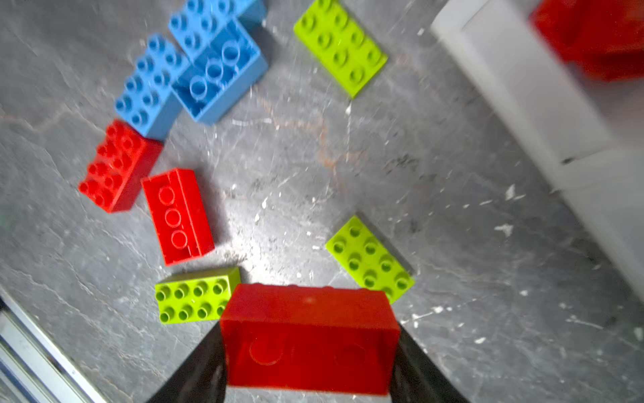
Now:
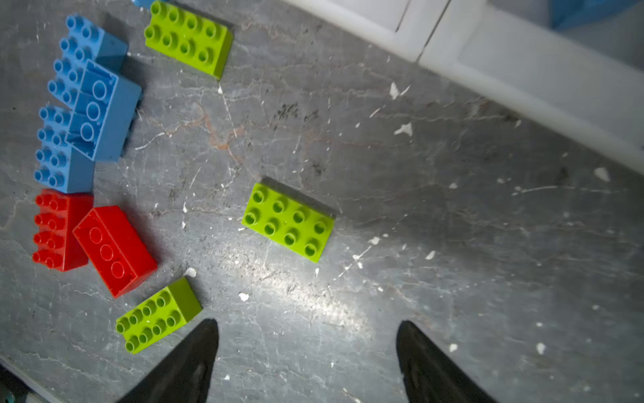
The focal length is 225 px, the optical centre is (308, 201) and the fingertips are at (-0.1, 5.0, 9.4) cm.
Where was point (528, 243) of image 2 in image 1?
[561, 362]
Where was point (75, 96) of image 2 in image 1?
[199, 45]
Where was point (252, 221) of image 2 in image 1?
[340, 251]
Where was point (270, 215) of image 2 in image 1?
[357, 251]
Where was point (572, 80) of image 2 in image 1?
out of view
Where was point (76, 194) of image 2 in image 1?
[152, 141]
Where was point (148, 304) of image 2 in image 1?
[200, 285]
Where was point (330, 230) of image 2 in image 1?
[408, 288]
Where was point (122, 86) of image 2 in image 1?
[257, 62]
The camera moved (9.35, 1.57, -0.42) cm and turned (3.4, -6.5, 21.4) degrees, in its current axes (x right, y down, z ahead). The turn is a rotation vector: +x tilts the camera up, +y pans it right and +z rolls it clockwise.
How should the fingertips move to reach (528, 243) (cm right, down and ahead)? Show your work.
In image 1: (561, 362)
Lens distortion: small
With the camera's turn undone = (561, 362) rotated by (-3.4, 6.5, -21.4) degrees = (696, 280)
Parallax in x = 696 - 528 = 168 px
Pixels from centre = 696 - 308 = 388 px
Depth = (focal length * move right - pixels from centre * move ahead) / parallax = (225 * 9.35 - 388 * (-0.42)) / 168 = (2103.75 - (-162.96)) / 168 = 2266.71 / 168 = 13.5 cm
Right of the camera ~ 13.3 cm
Down from the camera ~ 2.4 cm
Offset = (right, down, depth) - fingertips = (13.3, 2.4, 13.5) - (-0.1, 5.0, 9.4) = (13.4, -2.6, 4.1) cm
Between the fingers? no
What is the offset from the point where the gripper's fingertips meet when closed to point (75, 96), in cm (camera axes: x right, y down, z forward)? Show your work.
In image 1: (199, 45)
Lens distortion: small
With the camera's turn undone = (199, 45) rotated by (-3.4, 6.5, -21.4) degrees = (190, 113)
Parallax in x = 190 - 75 = 115 px
Pixels from centre = 190 - 308 = -118 px
Depth = (focal length * move right - pixels from centre * move ahead) / parallax = (225 * 9.35 - (-118) * (-0.42)) / 115 = (2103.75 - 49.56) / 115 = 2054.19 / 115 = 17.9 cm
Right of the camera ~ -18.5 cm
Down from the camera ~ -7.8 cm
Offset = (right, down, depth) - fingertips = (-18.5, -7.8, 17.9) - (-0.1, 5.0, 9.4) = (-18.4, -12.8, 8.5) cm
Between the fingers? no
